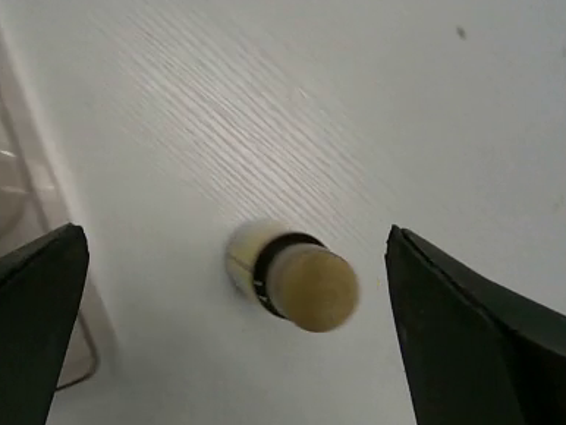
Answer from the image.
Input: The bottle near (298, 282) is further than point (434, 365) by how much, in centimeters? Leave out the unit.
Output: 8.4
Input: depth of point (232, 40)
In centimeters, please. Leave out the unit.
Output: 34.4
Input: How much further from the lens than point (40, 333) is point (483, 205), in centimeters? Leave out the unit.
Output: 25.3
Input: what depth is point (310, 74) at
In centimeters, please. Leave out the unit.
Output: 35.2
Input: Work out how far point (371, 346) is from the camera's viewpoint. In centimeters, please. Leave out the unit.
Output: 35.9
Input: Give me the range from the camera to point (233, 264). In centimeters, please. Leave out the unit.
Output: 31.3
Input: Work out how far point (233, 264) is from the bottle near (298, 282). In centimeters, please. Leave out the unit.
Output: 12.0
